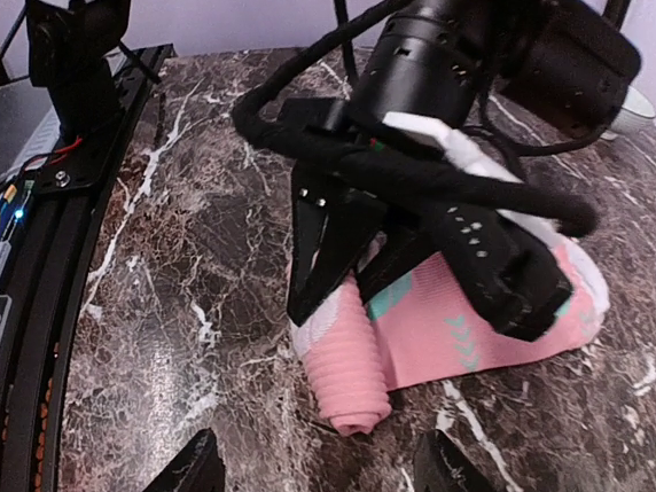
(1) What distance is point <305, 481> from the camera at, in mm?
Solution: 161 millimetres
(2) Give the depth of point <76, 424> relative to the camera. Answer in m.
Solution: 0.165 metres
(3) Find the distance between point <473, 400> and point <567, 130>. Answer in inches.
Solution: 6.0 inches
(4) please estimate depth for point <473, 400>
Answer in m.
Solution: 0.189 metres
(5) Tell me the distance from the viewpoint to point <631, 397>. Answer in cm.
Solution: 18.6 centimetres
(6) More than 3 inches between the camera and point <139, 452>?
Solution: yes
